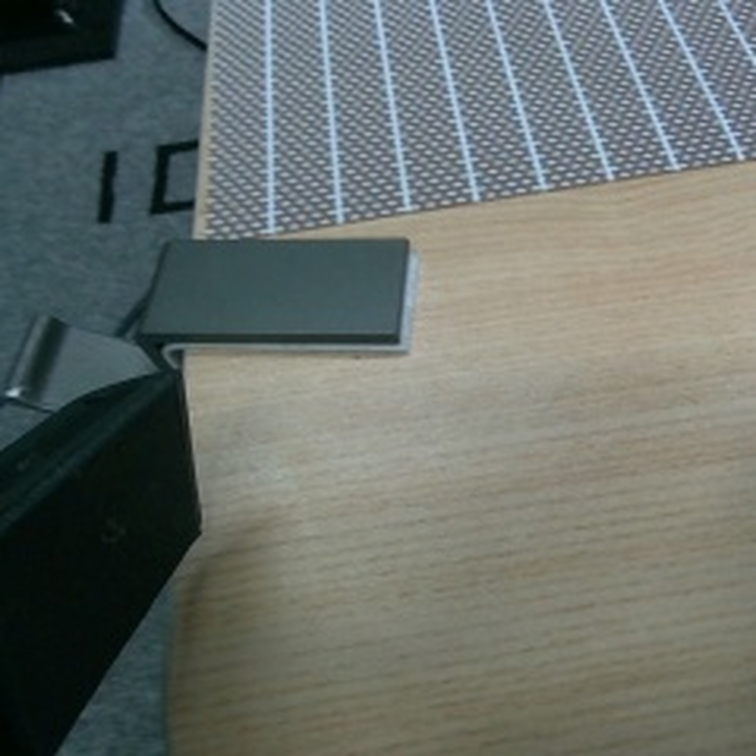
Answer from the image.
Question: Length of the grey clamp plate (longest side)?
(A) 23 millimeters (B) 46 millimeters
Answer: B

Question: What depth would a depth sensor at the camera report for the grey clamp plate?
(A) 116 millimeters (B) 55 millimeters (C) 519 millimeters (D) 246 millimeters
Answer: A

